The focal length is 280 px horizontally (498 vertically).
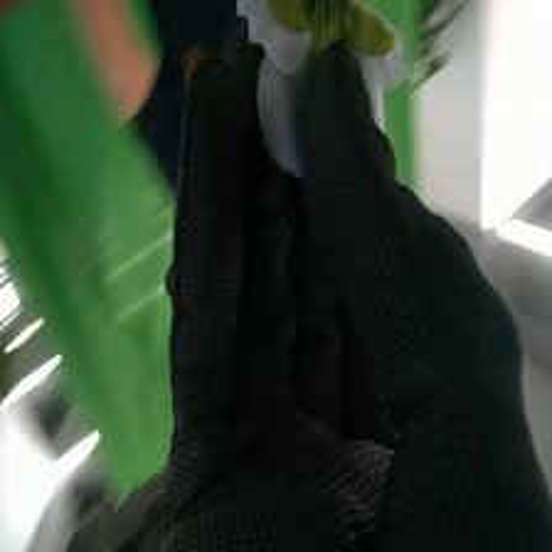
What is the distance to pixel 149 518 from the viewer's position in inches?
105.52
